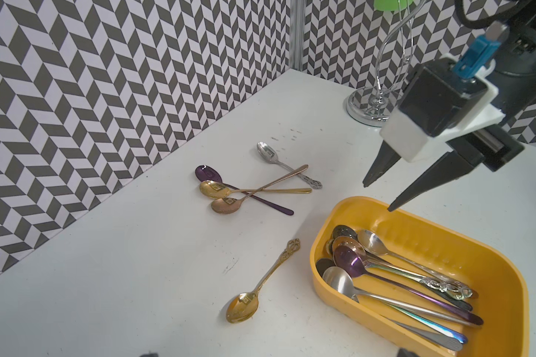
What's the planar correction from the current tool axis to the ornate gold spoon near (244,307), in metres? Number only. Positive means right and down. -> [-0.020, 0.171]
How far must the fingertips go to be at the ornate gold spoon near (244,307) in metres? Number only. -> 0.253
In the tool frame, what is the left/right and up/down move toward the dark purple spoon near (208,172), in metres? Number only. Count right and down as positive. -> [-0.100, 0.067]
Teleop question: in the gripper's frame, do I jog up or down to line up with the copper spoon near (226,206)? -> down
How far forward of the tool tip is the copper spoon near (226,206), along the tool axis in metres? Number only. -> 0.338
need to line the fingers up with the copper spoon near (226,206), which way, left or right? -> left
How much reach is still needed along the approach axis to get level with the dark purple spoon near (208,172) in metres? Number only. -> 0.415
